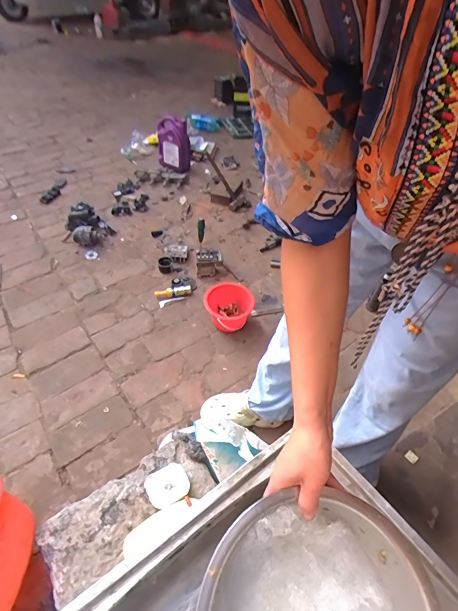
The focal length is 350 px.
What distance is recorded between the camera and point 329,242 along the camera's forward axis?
386 mm

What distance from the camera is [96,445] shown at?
1.055 meters

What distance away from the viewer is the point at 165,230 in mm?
1788

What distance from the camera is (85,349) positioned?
1263 mm

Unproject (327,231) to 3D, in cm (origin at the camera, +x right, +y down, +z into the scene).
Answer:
(10.5, -7.9, 37.4)

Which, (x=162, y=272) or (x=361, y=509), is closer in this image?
(x=361, y=509)

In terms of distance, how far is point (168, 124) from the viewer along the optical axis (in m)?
2.048

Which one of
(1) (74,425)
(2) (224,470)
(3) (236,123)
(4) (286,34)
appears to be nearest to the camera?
(4) (286,34)

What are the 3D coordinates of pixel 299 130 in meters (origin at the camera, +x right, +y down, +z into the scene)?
(0.056, -0.139, 0.280)

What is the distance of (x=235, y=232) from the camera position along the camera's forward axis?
180.3 cm

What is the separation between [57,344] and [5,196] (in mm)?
1143

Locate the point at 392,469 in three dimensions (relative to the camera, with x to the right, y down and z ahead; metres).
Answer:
(0.489, 0.489, 1.054)

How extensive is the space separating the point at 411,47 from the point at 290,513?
44.0cm

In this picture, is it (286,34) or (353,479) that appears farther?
(353,479)

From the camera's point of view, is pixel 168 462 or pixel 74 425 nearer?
pixel 168 462

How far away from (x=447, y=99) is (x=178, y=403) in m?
1.086

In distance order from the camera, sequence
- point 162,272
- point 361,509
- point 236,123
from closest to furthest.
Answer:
point 361,509 < point 162,272 < point 236,123

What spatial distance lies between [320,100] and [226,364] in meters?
1.073

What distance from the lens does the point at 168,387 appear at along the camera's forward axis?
1189 millimetres

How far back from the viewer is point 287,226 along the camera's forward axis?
364 mm

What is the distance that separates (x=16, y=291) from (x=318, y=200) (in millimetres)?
1461

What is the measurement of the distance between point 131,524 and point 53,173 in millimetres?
1988

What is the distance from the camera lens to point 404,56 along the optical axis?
0.201 m
